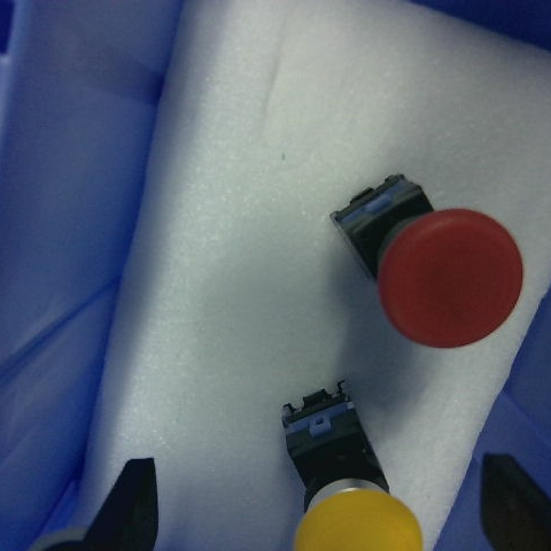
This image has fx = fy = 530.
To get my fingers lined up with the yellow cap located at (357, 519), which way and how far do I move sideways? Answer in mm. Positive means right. 12
